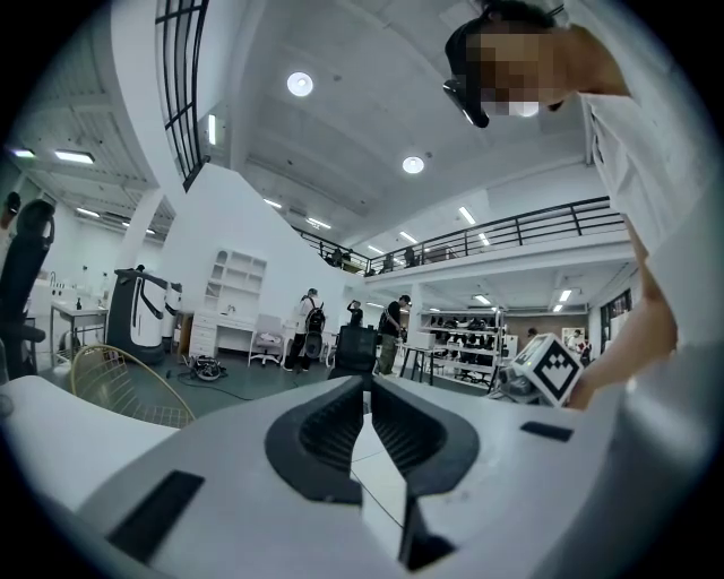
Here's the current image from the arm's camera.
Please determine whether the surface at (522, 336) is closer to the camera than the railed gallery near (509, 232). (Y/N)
N
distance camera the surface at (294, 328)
315.2 cm
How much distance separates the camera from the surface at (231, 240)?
272.5 cm
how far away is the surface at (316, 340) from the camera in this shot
289.4 cm
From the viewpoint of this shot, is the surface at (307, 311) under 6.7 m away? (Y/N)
Y
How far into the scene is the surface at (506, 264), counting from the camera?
285.6 cm
